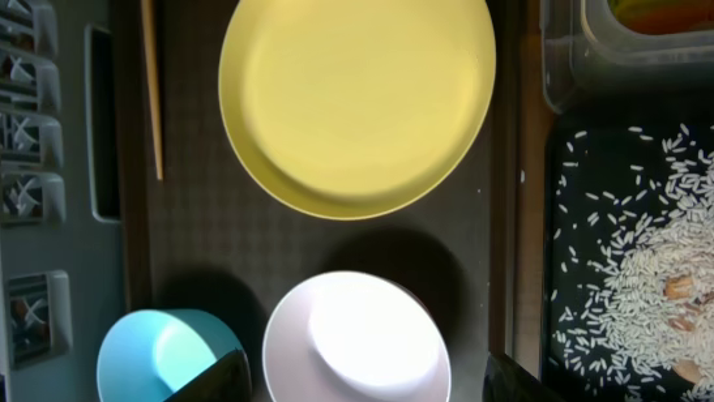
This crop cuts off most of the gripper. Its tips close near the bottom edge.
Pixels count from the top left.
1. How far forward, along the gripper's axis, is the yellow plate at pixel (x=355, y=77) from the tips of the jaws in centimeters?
22.9
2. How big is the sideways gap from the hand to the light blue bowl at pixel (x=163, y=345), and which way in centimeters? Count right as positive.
-16.6
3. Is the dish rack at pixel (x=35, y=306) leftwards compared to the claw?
yes
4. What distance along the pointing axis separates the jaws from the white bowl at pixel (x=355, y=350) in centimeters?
16.7
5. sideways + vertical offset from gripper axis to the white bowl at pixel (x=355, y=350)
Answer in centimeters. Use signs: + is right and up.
[-0.5, -12.9]
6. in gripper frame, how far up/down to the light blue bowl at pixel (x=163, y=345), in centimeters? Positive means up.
-15.9
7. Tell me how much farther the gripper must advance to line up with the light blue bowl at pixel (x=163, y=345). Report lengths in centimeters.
20.7
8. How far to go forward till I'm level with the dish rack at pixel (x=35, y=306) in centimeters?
17.1
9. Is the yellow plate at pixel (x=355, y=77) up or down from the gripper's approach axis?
up
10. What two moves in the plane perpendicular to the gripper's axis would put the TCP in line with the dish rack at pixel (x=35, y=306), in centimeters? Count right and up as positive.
[-22.8, -9.7]
